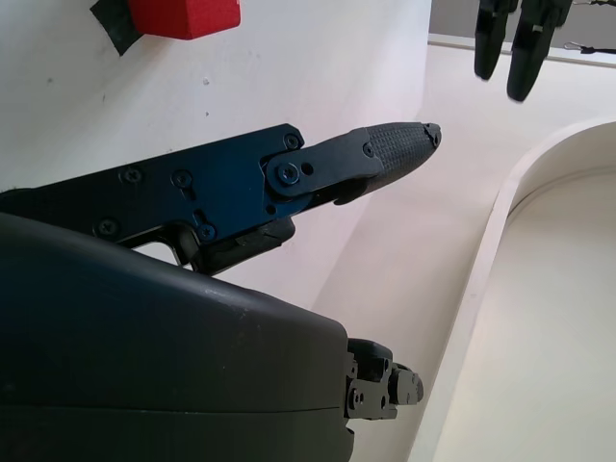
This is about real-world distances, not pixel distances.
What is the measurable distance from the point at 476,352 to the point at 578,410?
198mm

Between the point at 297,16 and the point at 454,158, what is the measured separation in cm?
68.6

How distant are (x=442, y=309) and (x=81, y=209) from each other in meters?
0.780

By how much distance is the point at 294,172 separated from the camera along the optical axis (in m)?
0.092

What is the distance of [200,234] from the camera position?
0.082 metres

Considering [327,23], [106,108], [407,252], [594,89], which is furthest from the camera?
[594,89]

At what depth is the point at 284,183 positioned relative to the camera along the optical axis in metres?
0.090

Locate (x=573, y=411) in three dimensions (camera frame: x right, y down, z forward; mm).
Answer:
(480, 335, 699)

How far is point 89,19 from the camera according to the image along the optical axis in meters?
0.209

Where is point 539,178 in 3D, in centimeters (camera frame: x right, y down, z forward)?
(54.9, -13.2, 92.3)

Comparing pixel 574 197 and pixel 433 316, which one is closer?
pixel 433 316

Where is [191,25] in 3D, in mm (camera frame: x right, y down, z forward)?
(-71, -117, 212)

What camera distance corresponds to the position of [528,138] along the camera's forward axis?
0.961m

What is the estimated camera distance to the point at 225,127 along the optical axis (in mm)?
339

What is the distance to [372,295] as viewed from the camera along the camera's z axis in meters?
0.800

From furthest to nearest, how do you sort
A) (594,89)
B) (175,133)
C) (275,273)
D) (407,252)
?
(594,89) > (407,252) > (275,273) > (175,133)

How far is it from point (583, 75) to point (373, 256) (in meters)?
0.807

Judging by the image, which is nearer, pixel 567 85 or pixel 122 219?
pixel 122 219

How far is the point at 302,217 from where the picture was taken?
0.531m

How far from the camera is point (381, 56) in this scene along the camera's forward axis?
23.73 inches

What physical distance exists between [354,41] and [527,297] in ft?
2.094

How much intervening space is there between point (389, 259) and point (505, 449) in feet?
1.347

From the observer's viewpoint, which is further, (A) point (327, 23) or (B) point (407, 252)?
(B) point (407, 252)
